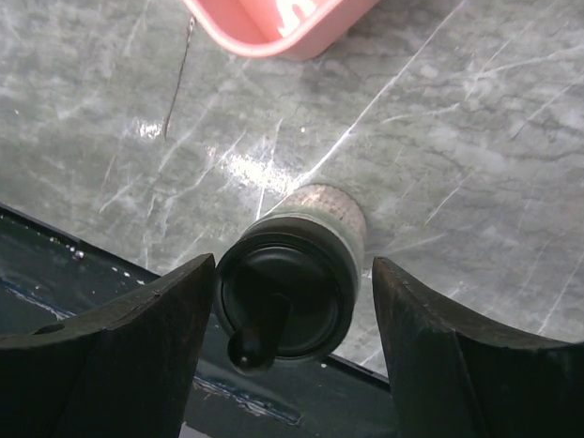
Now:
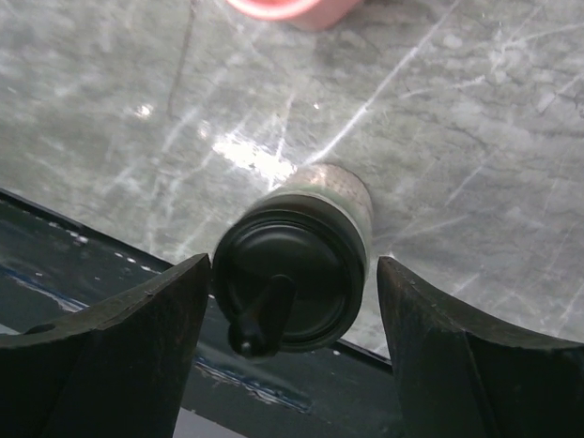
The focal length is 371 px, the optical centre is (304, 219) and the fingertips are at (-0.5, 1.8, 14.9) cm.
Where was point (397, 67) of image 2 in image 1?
[378, 95]
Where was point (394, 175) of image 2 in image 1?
[377, 195]
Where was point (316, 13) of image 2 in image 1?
[302, 47]
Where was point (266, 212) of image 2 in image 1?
[262, 234]
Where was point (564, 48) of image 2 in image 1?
[531, 79]
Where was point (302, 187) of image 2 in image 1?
[295, 209]
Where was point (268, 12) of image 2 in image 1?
[254, 51]
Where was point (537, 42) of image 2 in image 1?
[507, 73]
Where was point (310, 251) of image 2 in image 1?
[304, 271]
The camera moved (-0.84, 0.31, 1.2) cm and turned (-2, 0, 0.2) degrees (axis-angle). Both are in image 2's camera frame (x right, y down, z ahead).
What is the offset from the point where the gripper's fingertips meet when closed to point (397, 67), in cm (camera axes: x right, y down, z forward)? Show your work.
In image 1: (378, 95)
Lens distortion: small
Corrected for the turn = (378, 95) rotated by (2, 0, -0.2) degrees = (378, 80)
Parallax in x = 378 - 397 = -19 px
Pixels from centre = 378 - 304 = 74 px
Depth = (focal length * move right - pixels from centre * move ahead) / parallax = (371 * (-0.84) - 74 * 1.2) / (-19) = (-311.64 - 88.8) / (-19) = -400.44 / (-19) = 21.1 cm
Right of the camera = (x - centre x) * depth / focal length = (397 - 304) * 21.1 / 371 = 5.3 cm
Down from the camera = (y - centre y) * depth / focal length = (67 - 219) * 21.1 / 371 = -8.6 cm
From the fingertips = (right, down, depth) - fingertips = (5.3, -8.6, 21.1) - (-0.5, 1.8, 14.9) = (5.8, -10.4, 6.2) cm
Between the fingers? no
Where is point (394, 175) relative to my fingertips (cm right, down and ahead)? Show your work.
In image 1: (377, 195)
Lens distortion: small
Corrected for the turn = (377, 195) rotated by (2, 0, -0.2) degrees = (377, 182)
Parallax in x = 377 - 394 = -17 px
Pixels from centre = 377 - 304 = 73 px
Depth = (focal length * move right - pixels from centre * move ahead) / parallax = (371 * (-0.84) - 73 * 1.2) / (-17) = (-311.64 - 87.6) / (-17) = -399.24 / (-17) = 23.5 cm
Right of the camera = (x - centre x) * depth / focal length = (394 - 304) * 23.5 / 371 = 5.7 cm
Down from the camera = (y - centre y) * depth / focal length = (175 - 219) * 23.5 / 371 = -2.8 cm
From the fingertips = (right, down, depth) - fingertips = (5.7, -2.8, 23.5) - (-0.5, 1.8, 14.9) = (6.2, -4.6, 8.6) cm
Between the fingers? no
